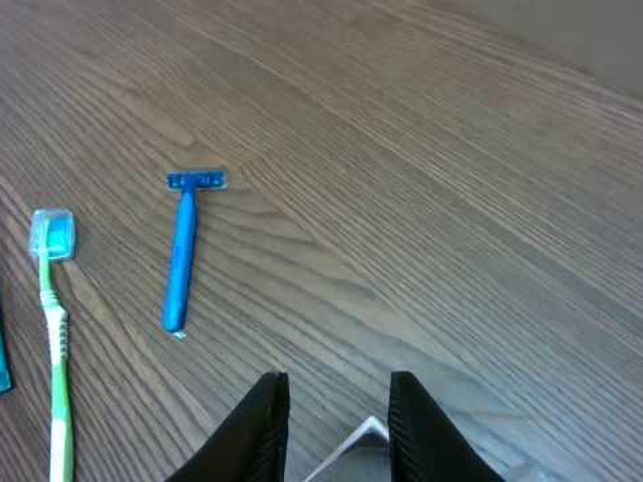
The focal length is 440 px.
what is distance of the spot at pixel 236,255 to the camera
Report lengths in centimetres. 29.1 cm.
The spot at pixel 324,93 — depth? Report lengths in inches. 13.8 in.
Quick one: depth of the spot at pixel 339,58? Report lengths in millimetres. 366 mm.
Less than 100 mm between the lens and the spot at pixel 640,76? No.
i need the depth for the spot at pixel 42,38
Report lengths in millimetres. 409 mm.
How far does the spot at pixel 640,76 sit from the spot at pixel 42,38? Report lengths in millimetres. 510 mm.
